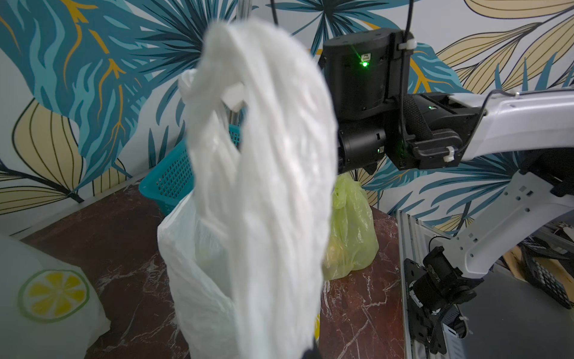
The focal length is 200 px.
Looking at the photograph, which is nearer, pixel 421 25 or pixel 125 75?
pixel 125 75

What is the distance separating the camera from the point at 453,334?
0.442 meters

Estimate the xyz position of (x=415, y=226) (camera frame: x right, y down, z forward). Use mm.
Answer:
(451, 155, 708)

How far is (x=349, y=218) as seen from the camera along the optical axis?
42.6cm

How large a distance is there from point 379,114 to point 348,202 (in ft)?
0.804

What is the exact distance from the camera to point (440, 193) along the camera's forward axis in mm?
674

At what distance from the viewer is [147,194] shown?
0.369 m

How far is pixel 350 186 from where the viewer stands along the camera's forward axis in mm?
426

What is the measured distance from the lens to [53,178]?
1.292 feet

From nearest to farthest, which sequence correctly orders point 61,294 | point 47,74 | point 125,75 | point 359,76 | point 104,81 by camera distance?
point 359,76
point 61,294
point 47,74
point 104,81
point 125,75

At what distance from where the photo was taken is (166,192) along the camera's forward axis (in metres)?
0.451

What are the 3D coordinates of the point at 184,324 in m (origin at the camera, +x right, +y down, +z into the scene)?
(-0.062, 0.083, 0.123)

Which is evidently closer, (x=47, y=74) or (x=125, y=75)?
(x=47, y=74)

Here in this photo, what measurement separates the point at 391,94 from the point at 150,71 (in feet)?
1.786

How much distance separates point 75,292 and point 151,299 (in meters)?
0.105

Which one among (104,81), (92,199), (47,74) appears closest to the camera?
(47,74)

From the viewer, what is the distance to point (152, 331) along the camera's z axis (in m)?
0.070

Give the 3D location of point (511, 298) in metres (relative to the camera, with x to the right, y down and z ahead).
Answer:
(0.639, 0.317, 0.574)

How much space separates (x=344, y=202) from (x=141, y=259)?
40.5 centimetres

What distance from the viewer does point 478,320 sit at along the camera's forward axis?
1.618 ft

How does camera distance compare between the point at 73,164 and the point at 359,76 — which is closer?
the point at 359,76

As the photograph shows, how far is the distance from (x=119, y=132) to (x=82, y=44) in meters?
0.172

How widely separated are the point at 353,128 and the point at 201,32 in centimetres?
58.8
